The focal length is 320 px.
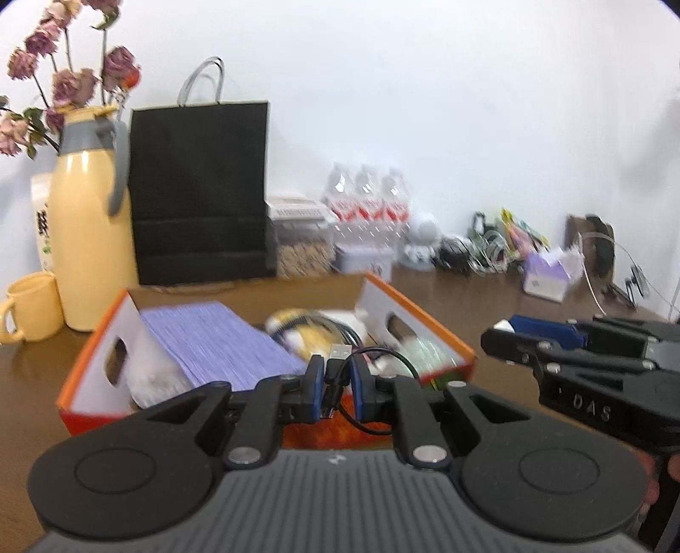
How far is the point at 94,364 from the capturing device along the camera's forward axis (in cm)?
20.4

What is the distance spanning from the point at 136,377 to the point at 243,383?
90 millimetres

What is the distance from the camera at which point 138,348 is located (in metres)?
0.229

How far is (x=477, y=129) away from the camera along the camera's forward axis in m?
0.719

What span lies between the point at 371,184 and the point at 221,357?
53.8 cm

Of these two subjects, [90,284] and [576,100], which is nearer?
[90,284]

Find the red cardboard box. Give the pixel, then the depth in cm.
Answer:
(418, 317), 32.9 cm

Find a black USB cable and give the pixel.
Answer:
[334,373]

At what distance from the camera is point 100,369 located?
8.35 inches

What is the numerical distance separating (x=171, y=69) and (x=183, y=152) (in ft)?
0.733

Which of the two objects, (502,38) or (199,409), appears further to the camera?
(502,38)

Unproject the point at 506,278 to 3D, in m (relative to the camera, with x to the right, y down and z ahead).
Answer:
(0.411, -0.013, 0.703)

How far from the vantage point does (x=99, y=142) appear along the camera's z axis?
30.6cm

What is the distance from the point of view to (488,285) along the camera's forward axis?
65.5 centimetres

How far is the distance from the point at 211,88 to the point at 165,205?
0.261 meters

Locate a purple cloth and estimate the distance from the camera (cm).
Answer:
[212, 340], 25.4 cm

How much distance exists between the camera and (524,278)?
0.626m

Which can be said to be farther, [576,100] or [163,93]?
[576,100]

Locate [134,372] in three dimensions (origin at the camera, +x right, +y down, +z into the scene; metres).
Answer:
(-0.161, 0.070, 0.206)

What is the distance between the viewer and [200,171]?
0.474 m
